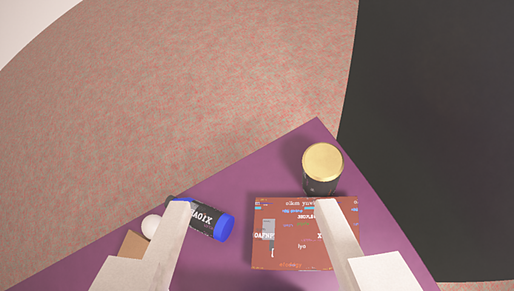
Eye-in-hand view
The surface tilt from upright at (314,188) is 0 degrees.
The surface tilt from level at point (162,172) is 0 degrees.
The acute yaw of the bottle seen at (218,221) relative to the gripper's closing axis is 24 degrees.
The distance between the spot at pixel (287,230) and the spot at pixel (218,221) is 0.12 m.
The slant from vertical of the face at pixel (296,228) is 90 degrees.
